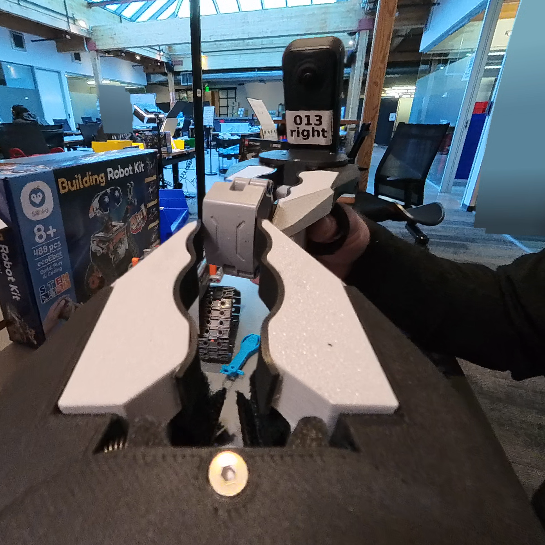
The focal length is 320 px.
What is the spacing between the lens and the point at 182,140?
366.3 centimetres

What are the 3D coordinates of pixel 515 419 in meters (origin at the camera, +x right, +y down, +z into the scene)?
(0.907, 0.552, 1.388)

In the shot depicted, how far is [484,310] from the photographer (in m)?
0.369

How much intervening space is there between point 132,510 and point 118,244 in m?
0.513

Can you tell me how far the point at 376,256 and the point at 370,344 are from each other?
0.834 ft

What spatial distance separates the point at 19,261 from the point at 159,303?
347 mm

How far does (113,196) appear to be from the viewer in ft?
1.495

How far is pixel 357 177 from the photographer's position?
217 mm

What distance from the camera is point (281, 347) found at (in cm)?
7.7

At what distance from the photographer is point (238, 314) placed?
481 millimetres

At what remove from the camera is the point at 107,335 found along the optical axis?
0.242ft

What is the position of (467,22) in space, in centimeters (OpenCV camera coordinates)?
(274.2, -363.3, 476.5)

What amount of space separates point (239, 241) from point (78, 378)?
0.084 metres

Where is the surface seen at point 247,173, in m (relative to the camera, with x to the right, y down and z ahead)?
(-0.020, -0.073, 0.223)

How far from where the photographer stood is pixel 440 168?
527.5 centimetres

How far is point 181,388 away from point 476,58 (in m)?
5.620

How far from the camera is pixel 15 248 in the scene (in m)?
0.313
